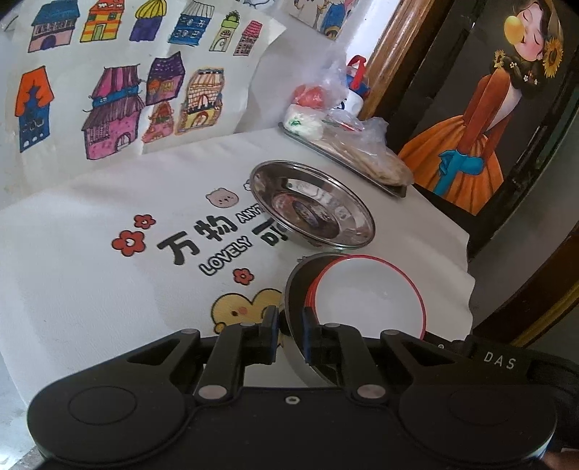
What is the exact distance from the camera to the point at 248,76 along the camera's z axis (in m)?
0.379

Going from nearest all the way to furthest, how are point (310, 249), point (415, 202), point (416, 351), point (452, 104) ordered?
point (416, 351)
point (310, 249)
point (415, 202)
point (452, 104)

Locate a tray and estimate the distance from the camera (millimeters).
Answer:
(344, 159), 517 millimeters

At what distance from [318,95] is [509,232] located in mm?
1496

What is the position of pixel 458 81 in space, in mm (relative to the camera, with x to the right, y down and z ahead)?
(592, -596, 687)

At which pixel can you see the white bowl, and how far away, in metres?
(368,296), 0.198 metres

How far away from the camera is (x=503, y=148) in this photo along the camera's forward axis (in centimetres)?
86.0

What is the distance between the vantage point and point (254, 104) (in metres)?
0.454

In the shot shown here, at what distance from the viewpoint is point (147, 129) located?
0.939ft

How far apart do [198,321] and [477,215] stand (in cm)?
141.0

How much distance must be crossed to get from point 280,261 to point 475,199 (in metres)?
1.210

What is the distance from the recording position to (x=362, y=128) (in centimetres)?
52.2

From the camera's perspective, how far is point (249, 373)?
17.7cm

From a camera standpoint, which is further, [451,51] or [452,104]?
[452,104]

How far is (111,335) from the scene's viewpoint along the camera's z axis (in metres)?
0.151

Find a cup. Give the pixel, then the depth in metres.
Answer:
(353, 97), 0.550 metres

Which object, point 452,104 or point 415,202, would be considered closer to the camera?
point 415,202

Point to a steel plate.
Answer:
(312, 206)

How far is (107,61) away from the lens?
6.85 inches

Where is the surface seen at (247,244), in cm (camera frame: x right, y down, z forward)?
(-4.4, -0.5, 26.9)

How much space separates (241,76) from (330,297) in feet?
1.232

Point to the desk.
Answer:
(90,289)
